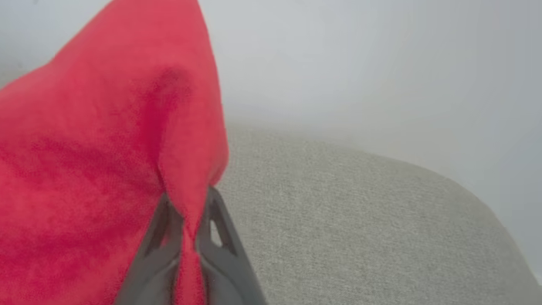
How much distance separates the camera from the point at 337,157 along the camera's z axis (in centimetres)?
34.2

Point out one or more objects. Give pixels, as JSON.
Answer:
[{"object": "red cloth", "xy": [18, 229]}]

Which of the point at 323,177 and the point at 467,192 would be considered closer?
the point at 323,177

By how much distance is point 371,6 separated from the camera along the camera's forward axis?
410 mm

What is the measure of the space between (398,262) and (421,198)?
0.093 meters

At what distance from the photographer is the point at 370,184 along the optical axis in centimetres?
32.4

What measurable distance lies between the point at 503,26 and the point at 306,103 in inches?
8.13

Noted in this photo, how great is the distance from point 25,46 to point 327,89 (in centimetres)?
35.1

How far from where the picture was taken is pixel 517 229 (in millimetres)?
620

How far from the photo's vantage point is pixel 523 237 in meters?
0.632

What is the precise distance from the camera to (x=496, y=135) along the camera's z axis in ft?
1.684

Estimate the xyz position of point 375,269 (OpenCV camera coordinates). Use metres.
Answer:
(0.066, 0.074, 0.247)

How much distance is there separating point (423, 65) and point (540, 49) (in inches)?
4.59

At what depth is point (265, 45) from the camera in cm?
42.5

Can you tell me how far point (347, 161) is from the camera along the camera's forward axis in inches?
13.46

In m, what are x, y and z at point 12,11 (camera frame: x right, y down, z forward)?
(-0.275, -0.155, 0.378)

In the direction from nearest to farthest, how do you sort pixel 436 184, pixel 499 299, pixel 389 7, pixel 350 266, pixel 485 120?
pixel 350 266 → pixel 499 299 → pixel 436 184 → pixel 389 7 → pixel 485 120

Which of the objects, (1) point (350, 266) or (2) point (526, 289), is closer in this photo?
(1) point (350, 266)
